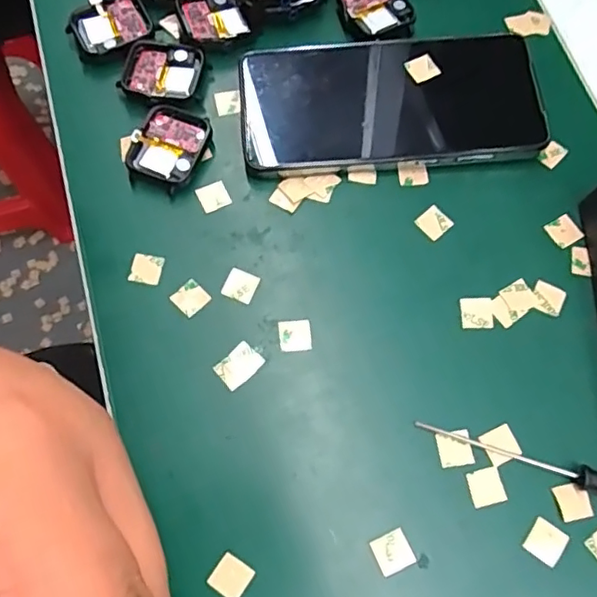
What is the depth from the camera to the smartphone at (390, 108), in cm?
32.4
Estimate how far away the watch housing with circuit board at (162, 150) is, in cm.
31.7
